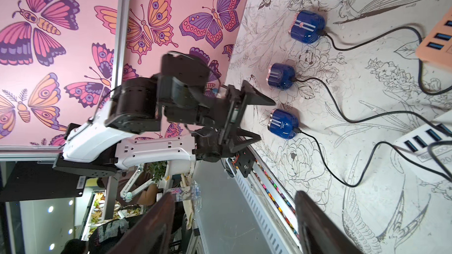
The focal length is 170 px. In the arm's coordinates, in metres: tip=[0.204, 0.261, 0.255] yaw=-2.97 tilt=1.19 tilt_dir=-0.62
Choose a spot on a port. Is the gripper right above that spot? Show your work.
Port: at (431, 132)
Where the gripper would land: (402, 176)
Offset right in the image ~ 0.041 m
Offset up in the image ~ 0.048 m
Image right, in the arm's axes = (cos(yaw), sin(yaw)) = (cos(-2.97), sin(-2.97)) = (-0.985, -0.171)
Image up, in the arm's axes = (-sin(yaw), cos(yaw)) = (0.171, -0.985)
Move = offset right * image right + offset up * image up = 0.041 * (-0.985, -0.171) + 0.048 * (0.171, -0.985) = (-0.032, -0.054) m
Goal = tip + move = (0.204, 0.261) + (-0.032, -0.054) = (0.172, 0.207) m
Distance to move = sqrt((-0.032)**2 + (-0.054)**2) = 0.063 m
Lined up (within 0.02 m)? 0.063 >= 0.02, so no
